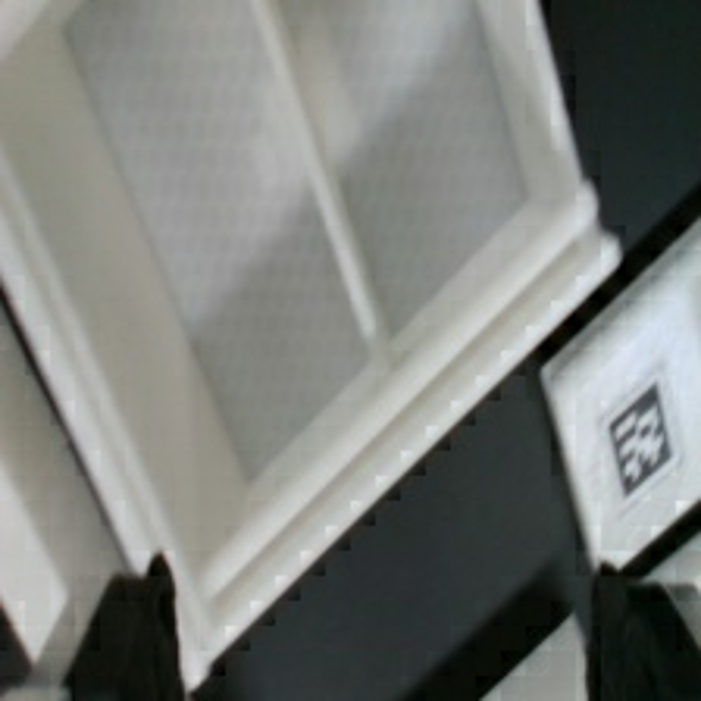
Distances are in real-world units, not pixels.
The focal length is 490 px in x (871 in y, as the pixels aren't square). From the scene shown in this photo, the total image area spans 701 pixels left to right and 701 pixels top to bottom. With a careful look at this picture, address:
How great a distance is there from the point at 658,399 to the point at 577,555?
48 millimetres

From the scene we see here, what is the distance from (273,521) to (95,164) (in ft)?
0.294

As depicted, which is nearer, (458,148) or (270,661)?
(458,148)

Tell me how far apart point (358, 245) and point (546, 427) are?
0.086m

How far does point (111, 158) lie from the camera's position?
0.174 m

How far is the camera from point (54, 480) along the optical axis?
18.4 cm

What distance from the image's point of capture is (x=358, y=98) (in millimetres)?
175

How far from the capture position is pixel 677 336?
0.632 ft

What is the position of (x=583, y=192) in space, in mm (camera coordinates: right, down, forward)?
(60, -23, 130)

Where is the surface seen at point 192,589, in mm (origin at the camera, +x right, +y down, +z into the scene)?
(-48, 40, 145)

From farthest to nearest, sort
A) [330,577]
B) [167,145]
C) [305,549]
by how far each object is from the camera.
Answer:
1. [330,577]
2. [167,145]
3. [305,549]

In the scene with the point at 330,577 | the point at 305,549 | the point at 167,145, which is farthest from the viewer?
the point at 330,577

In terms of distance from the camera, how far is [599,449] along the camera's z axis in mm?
200

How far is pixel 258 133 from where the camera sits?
17.6 cm

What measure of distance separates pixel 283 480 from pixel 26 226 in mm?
93

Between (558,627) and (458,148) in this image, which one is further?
(558,627)

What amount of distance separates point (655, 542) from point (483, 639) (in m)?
0.076

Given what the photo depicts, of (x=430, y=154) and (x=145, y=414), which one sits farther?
(x=430, y=154)

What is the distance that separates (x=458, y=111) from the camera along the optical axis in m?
0.176

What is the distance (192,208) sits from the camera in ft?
0.589

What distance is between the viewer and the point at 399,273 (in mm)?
186

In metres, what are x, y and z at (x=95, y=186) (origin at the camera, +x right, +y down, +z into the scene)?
(-0.084, -0.029, 0.160)
